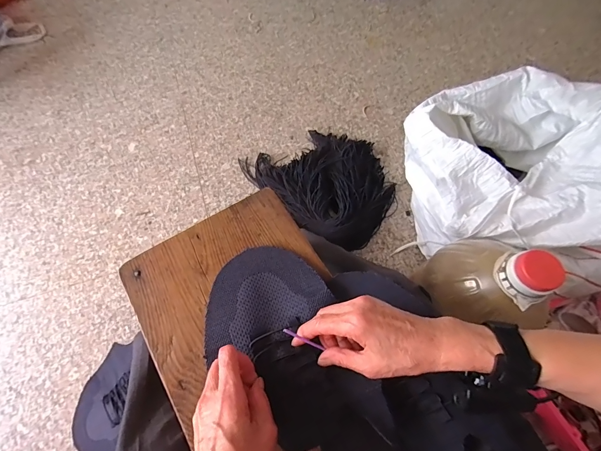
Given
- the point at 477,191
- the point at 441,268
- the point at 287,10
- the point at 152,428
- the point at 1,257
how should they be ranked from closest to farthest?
the point at 152,428 < the point at 441,268 < the point at 477,191 < the point at 1,257 < the point at 287,10

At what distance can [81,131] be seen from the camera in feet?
3.34

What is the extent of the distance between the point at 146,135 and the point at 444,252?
0.95 metres

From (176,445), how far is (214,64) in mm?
1169

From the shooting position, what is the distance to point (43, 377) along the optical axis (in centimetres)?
73.3

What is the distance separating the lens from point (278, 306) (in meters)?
0.38

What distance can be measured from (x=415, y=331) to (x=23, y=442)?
89.4 cm

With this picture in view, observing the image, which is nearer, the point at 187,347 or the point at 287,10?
the point at 187,347

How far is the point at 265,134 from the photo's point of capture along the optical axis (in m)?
1.02

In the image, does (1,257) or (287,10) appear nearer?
(1,257)

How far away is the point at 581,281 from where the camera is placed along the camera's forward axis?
25.86 inches

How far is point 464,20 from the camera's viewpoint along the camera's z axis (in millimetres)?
1206

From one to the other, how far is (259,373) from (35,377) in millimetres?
721

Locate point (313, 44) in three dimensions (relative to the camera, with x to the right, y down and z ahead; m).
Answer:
(0.051, -0.684, 1.177)

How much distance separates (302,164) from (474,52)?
823 mm

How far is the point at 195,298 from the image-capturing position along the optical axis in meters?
0.39

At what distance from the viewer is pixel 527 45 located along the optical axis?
1.18m

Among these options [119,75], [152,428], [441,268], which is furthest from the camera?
[119,75]

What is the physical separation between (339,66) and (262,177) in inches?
21.59

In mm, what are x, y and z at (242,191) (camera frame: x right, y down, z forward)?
(-177, -104, 939)

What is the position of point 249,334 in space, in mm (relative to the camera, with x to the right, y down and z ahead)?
(-60, 127, 363)

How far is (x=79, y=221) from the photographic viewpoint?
2.940ft

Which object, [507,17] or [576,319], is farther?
[507,17]
